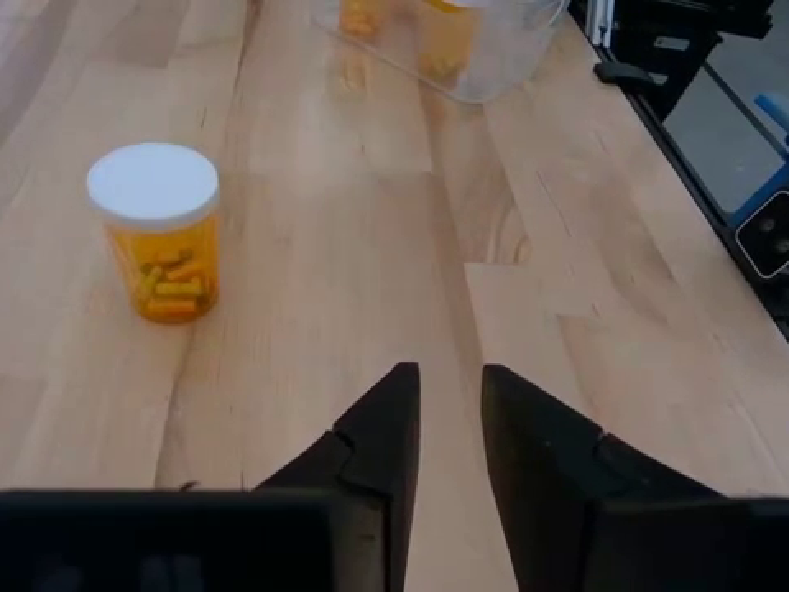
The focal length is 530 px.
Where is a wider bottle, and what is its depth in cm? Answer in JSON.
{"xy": [158, 231], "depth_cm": 19.3}
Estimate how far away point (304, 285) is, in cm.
26.5
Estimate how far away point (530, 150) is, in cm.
38.9
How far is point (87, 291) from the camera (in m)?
0.235
